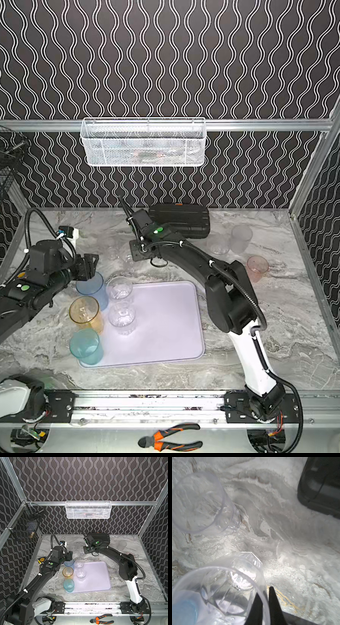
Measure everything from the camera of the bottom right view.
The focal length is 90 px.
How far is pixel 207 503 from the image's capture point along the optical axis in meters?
0.24

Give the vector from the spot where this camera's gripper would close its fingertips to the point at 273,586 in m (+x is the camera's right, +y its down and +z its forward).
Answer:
(0.026, 0.038, 0.095)

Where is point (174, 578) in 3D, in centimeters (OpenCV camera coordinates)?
(-17.9, 7.7, 23.4)

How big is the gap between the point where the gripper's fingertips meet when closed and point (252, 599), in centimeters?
8.3

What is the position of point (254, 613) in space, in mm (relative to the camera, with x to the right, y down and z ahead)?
(-1, 45, 65)

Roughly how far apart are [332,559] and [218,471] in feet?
1.05

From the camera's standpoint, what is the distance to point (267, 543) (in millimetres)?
202

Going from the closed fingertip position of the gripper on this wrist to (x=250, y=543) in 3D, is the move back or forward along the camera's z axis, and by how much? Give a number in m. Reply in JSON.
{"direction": "forward", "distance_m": 0.114}

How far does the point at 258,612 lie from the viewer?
6.5 cm

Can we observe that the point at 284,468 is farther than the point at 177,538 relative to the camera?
No

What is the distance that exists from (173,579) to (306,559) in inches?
11.56

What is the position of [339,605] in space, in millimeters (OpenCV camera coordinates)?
(158, 113, 163)

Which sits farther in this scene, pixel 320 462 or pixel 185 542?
pixel 185 542

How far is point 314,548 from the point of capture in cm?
18.2

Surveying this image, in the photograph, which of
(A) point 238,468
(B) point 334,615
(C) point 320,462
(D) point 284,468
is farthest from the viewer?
(A) point 238,468

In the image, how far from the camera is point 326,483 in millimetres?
130

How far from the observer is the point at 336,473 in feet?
0.42

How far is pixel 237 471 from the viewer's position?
234mm

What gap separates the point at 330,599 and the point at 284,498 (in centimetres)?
21.3

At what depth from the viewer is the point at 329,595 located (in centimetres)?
16.8

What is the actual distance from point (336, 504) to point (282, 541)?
0.11m

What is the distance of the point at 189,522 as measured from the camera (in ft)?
0.80

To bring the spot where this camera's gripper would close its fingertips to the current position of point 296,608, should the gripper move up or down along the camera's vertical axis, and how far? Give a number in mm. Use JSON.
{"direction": "down", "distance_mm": 73}

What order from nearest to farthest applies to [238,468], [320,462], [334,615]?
1. [320,462]
2. [334,615]
3. [238,468]

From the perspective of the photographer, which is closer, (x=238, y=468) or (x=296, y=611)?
(x=296, y=611)

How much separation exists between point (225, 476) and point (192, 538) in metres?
0.16

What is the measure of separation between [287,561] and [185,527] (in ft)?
0.81
